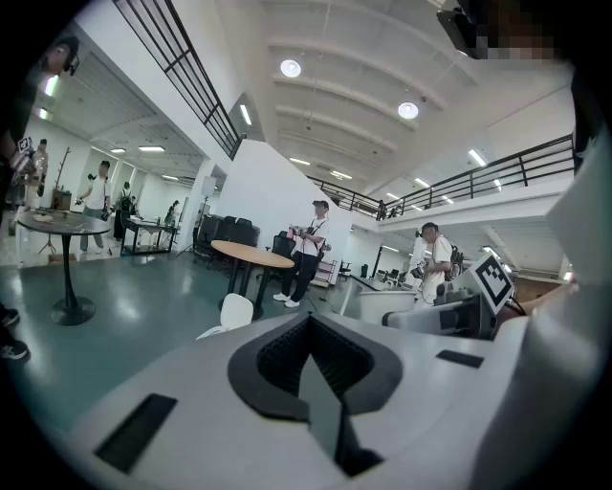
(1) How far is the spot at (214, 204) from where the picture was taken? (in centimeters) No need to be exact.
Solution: 564
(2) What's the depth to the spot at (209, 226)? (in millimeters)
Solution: 2953
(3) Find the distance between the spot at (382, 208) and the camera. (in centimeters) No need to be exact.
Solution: 553
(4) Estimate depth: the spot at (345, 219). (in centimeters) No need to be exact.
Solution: 393
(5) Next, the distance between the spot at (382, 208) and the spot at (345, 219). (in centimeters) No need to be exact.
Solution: 271
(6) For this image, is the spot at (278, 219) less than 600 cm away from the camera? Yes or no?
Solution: Yes.
